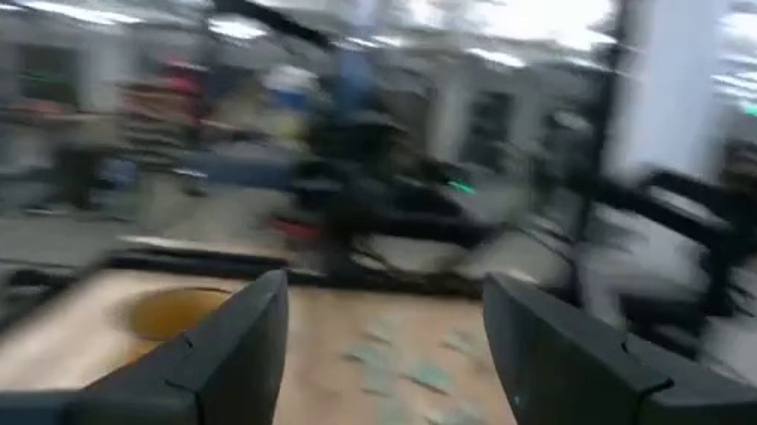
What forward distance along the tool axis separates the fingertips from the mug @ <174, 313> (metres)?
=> 0.267 metres
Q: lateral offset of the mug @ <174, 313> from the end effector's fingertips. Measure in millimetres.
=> left by 159 millimetres
